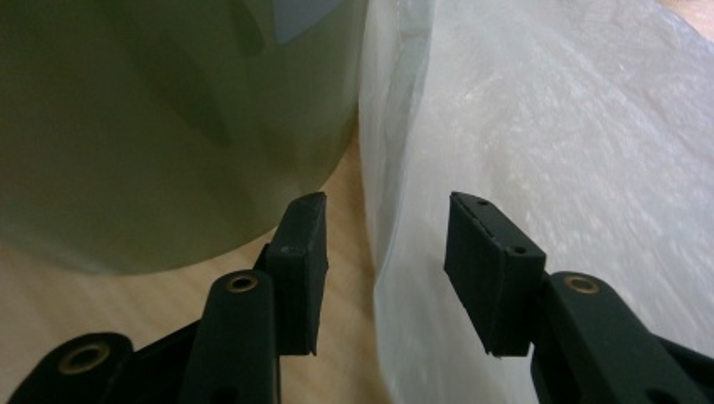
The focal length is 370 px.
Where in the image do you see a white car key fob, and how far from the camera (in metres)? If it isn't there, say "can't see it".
can't see it
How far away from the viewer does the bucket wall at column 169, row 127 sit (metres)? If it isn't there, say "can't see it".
0.08 m
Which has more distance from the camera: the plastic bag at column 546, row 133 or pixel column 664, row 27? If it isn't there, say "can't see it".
pixel column 664, row 27
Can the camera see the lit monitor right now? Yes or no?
no
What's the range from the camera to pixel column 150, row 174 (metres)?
0.09 m
